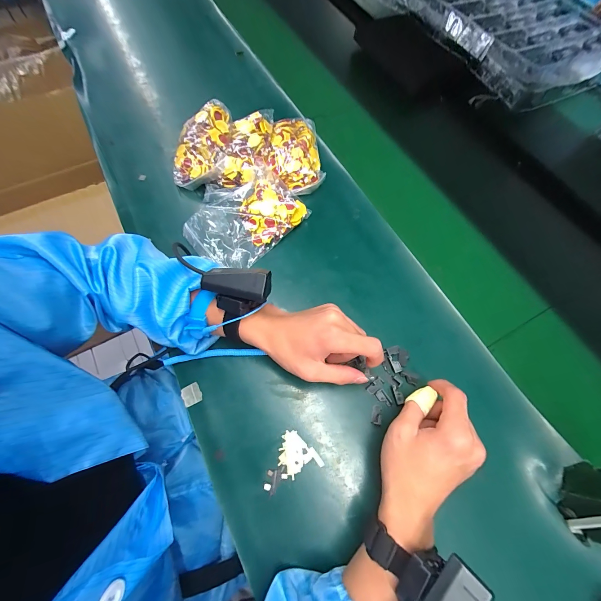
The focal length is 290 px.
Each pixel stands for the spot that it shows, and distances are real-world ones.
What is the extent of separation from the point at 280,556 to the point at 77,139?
0.908 m

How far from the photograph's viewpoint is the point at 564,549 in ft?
0.949

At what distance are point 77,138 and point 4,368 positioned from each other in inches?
27.52

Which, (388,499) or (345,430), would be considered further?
(345,430)

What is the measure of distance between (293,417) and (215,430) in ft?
0.292

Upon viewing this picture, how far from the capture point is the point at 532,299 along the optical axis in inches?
15.80

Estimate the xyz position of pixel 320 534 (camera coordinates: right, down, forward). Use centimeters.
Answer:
(2.0, 23.8, 29.1)

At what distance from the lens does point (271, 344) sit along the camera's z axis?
297 mm

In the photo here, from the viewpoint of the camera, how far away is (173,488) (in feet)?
1.273

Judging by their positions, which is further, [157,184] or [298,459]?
[157,184]

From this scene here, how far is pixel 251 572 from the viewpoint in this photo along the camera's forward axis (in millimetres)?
274

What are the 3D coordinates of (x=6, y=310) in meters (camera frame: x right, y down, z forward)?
(-0.265, 0.009, 0.259)

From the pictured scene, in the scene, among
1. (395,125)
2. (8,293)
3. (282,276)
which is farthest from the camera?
(395,125)

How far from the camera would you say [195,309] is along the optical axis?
32.3 cm

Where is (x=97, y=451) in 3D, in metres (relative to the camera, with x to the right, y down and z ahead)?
(-0.188, 0.140, 0.266)

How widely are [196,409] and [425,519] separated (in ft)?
0.837

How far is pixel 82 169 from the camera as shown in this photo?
0.714m

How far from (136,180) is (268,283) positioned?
13.69 inches

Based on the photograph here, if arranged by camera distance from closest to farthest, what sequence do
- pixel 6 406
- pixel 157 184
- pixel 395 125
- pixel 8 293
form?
pixel 6 406 < pixel 8 293 < pixel 157 184 < pixel 395 125

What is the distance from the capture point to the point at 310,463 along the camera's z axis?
12.41 inches

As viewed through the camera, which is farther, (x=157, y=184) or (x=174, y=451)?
(x=157, y=184)

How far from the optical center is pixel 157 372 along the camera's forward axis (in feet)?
1.799

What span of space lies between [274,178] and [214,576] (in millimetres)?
564
